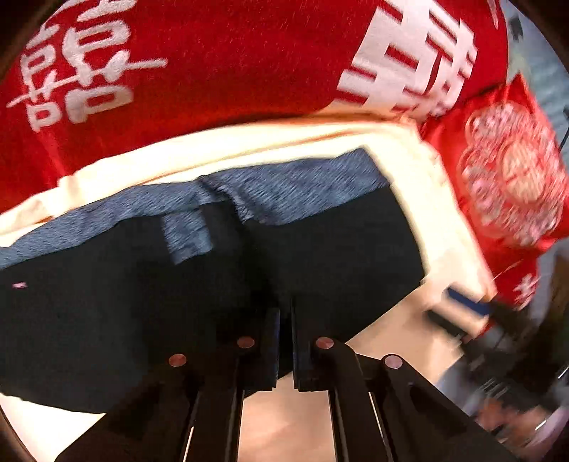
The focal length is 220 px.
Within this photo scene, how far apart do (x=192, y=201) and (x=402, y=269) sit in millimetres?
205

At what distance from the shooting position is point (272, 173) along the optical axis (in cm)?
20.1

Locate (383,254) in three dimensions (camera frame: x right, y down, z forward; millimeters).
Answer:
(89, 12, 190)

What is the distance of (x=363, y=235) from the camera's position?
191 mm

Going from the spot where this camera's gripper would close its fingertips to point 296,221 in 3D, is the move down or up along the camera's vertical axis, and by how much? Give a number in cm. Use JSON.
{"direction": "up", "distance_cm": 5.1}

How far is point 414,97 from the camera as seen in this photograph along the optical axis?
25.7 centimetres

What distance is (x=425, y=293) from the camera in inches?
10.59

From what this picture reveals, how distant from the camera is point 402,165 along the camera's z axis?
330 mm

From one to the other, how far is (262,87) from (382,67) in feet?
0.525

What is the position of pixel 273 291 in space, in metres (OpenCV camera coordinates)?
(-0.009, 0.036, 0.156)

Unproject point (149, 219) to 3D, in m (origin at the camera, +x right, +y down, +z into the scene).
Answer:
(-0.121, -0.019, 0.166)

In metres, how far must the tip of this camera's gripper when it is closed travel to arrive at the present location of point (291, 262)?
0.041

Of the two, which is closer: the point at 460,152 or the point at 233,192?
the point at 233,192

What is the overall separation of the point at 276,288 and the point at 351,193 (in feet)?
0.388

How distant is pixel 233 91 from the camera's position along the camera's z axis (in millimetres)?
171

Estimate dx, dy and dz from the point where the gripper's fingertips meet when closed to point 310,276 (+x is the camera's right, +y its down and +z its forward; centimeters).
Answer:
(1.9, -0.8, 3.7)

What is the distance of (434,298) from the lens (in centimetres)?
27.4

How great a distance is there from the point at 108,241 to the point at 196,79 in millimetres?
162

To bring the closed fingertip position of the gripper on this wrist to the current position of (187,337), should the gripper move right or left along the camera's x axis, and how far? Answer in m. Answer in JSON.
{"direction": "left", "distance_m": 0.076}

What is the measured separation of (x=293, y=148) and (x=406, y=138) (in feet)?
0.872

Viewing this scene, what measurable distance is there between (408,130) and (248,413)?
52.5cm

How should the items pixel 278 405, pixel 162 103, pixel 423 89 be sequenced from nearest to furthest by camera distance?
pixel 162 103
pixel 278 405
pixel 423 89

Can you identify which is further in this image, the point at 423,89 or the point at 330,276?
the point at 423,89

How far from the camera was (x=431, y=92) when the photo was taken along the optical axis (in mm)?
245

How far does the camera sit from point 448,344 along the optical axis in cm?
26.9

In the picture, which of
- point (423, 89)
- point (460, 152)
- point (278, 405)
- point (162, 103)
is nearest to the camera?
point (162, 103)

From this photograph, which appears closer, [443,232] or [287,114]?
[287,114]
